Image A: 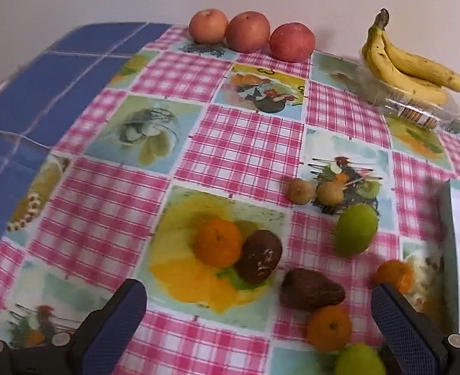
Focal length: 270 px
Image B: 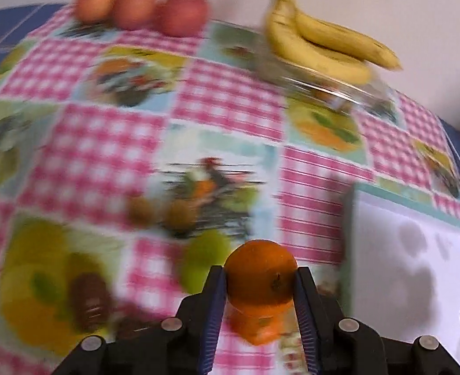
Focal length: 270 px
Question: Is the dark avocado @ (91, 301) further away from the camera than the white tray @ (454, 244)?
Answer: Nope.

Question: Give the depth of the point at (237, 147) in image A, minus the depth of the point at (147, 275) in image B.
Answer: 10.2 cm.

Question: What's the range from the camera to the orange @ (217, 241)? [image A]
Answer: 20.3 cm.

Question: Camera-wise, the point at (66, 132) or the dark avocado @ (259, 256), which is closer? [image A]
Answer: The dark avocado @ (259, 256).

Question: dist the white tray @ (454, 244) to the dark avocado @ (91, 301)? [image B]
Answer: 44.1 cm.

